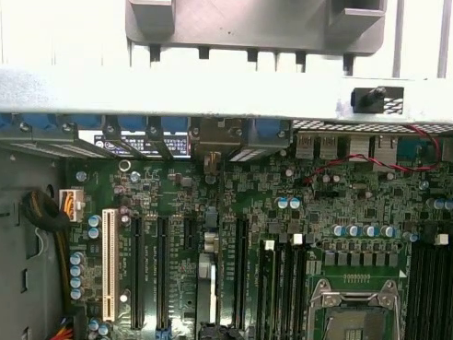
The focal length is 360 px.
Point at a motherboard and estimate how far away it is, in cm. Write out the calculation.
Location: (286, 250)
Opposite edges: (71, 251), (433, 269)
Apparent size = √((433 − 71)² + (269 − 251)²) = 362 px
Actual size ≈ 29.1 cm
Distance from the camera = focal length × actual size / apparent size = 360 × 29.1 / 362 = 28.9 cm
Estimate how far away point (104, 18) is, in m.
0.29
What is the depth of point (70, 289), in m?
0.29
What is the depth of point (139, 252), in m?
0.28
